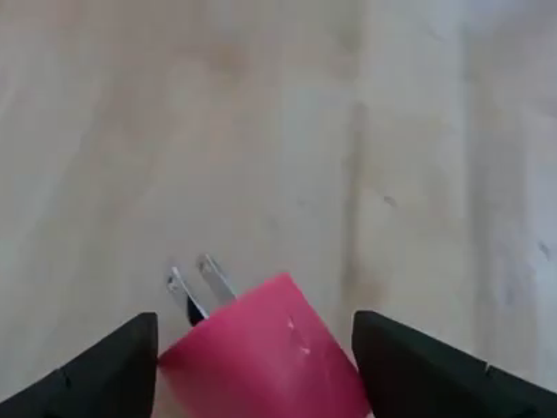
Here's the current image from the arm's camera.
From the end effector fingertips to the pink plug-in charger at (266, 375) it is 1.7 cm.
